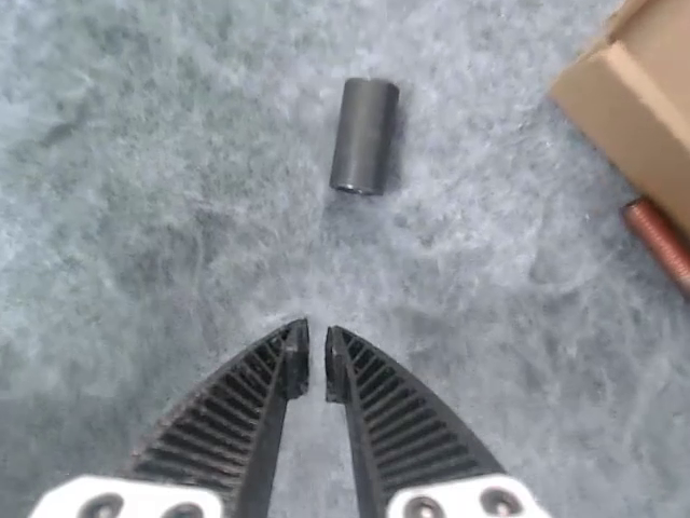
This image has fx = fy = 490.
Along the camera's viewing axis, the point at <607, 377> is 172 millimetres out.
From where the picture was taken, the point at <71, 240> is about 173 millimetres away.
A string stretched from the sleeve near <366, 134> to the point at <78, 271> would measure 111 millimetres.
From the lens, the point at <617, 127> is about 147 millimetres away.
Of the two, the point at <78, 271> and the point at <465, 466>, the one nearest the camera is the point at <465, 466>.
